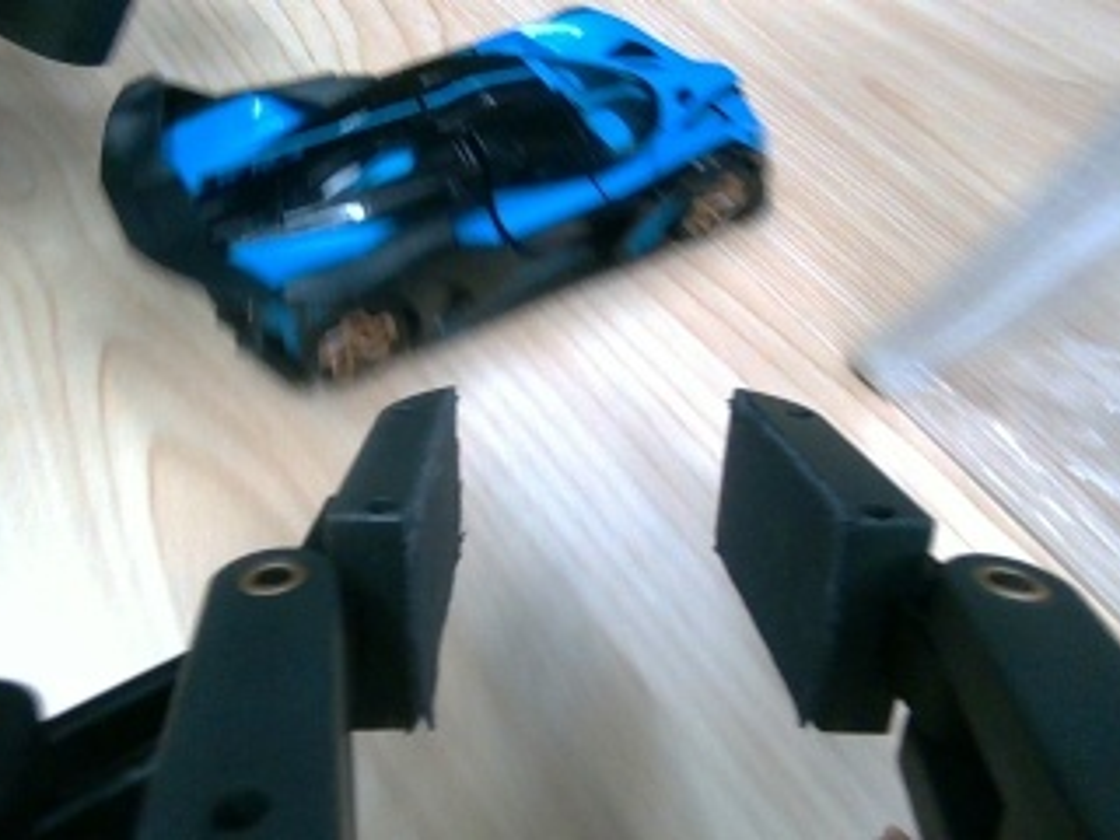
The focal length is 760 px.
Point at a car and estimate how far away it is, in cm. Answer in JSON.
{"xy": [372, 204], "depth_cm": 14.9}
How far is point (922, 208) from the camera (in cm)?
20.2
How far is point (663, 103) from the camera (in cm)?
17.5
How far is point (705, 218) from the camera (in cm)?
18.2
